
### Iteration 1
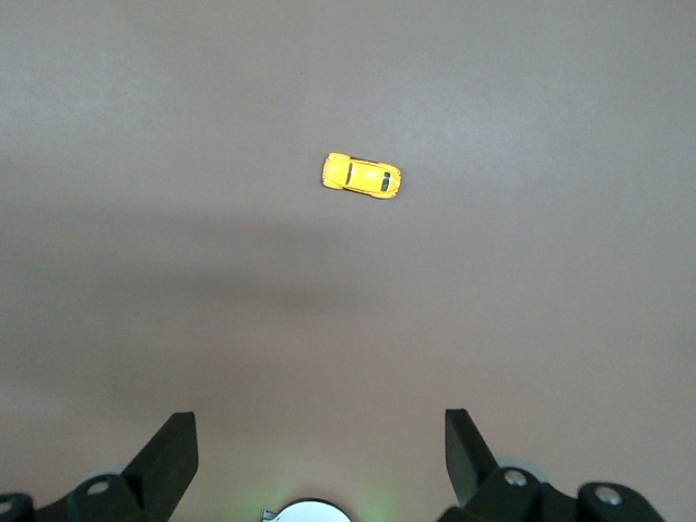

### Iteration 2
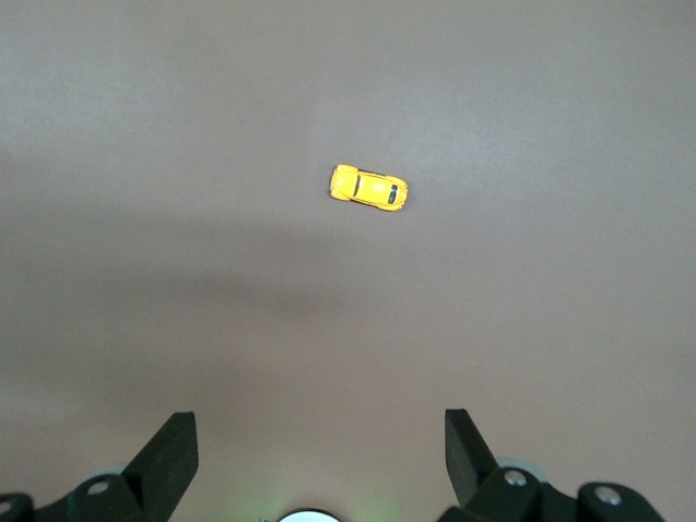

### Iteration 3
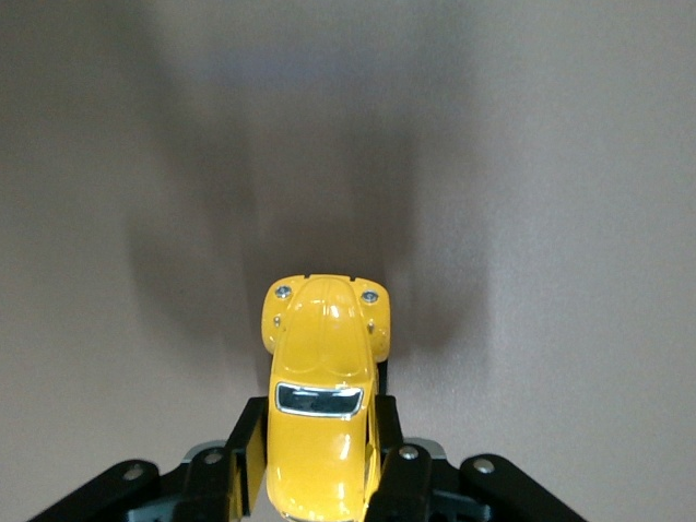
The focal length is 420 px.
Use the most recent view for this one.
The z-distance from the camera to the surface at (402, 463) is 110 mm.
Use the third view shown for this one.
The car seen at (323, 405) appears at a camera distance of 131 mm.
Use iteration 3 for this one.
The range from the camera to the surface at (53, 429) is 184 mm.
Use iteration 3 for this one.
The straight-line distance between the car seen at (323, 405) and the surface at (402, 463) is 31 mm.
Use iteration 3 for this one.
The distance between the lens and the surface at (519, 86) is 141 mm.
